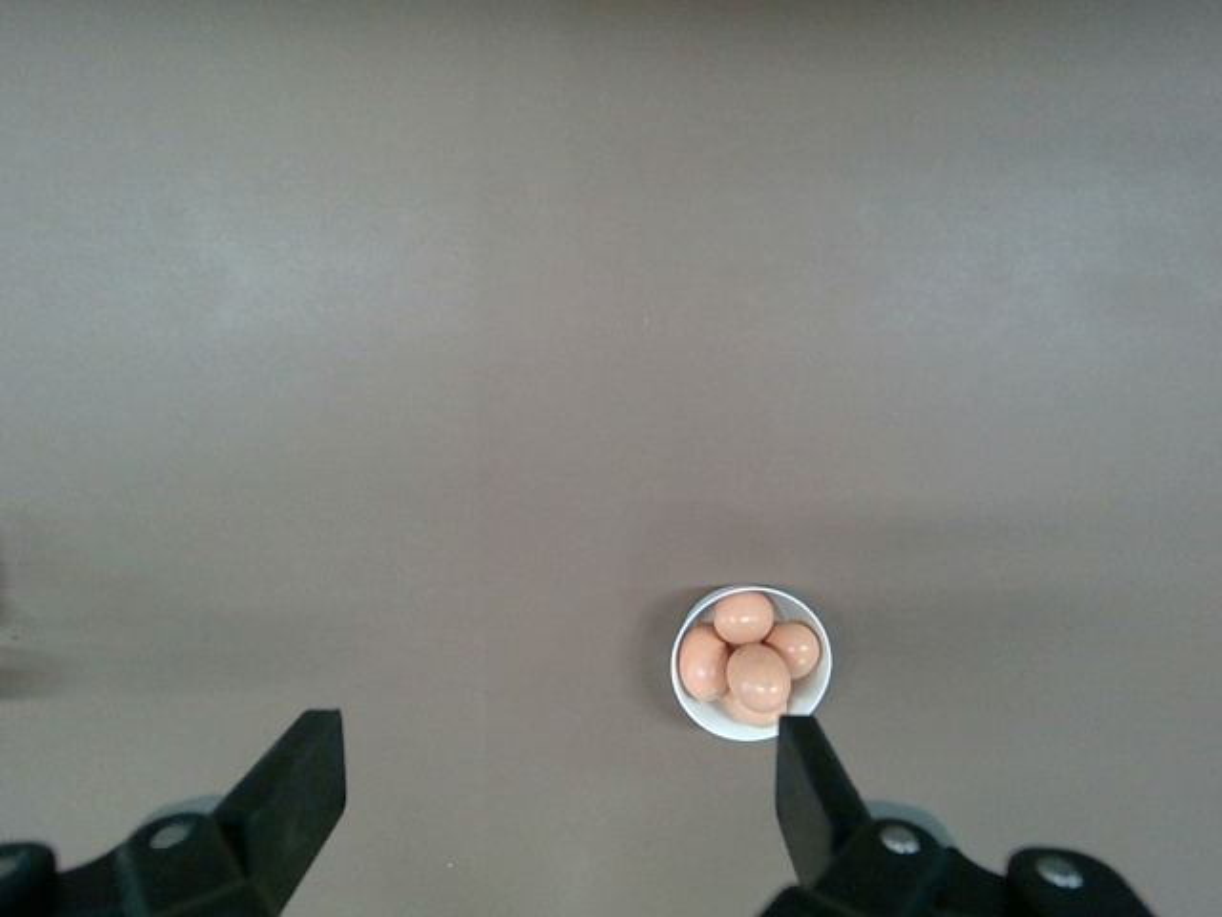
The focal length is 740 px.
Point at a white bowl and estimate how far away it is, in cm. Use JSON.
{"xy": [808, 692], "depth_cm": 54.8}
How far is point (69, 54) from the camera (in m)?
0.52
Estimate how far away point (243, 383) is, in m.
0.55
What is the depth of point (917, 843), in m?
0.10
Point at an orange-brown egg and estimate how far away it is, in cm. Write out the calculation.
Position in the image: (791, 639)
Endpoints: (780, 625), (812, 667)
Span in pixels = √((812 − 780)² + (667 − 625)²) = 53 px
Actual span ≈ 3.8 cm
Depth = focal length × actual span ÷ span in pixels = 740 × 3.8 ÷ 53 = 53.1 cm
